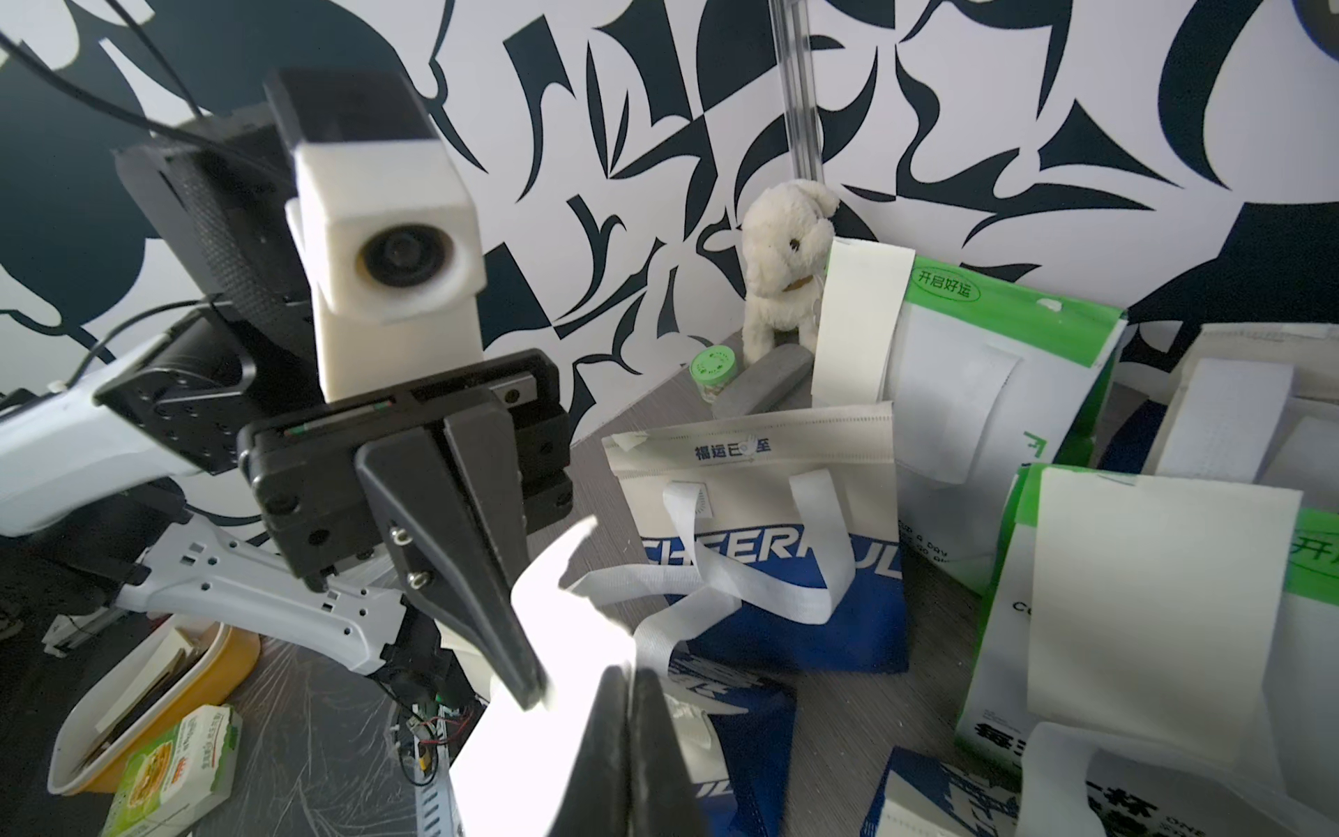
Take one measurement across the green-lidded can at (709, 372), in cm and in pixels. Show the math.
Real size ≈ 7.2 cm
Edges: (697, 387), (730, 349)
Size in pixels = √((730 - 697)² + (387 - 349)²) = 50 px
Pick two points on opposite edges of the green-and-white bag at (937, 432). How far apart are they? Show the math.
Real size ≈ 22.7 cm
Edges: (906, 544), (982, 275)
Size in pixels = √((982 - 906)² + (544 - 275)²) = 280 px
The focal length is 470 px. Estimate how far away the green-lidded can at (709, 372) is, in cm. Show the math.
Depth = focal length × real size / size in pixels = 470 × 7.2 / 50 = 67.7 cm
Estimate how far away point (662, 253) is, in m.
0.737
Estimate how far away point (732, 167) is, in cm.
70.9
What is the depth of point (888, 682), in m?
0.404
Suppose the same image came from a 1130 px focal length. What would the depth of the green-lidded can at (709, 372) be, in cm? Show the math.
Depth = focal length × real size / size in pixels = 1130 × 7.2 / 50 = 162.7 cm
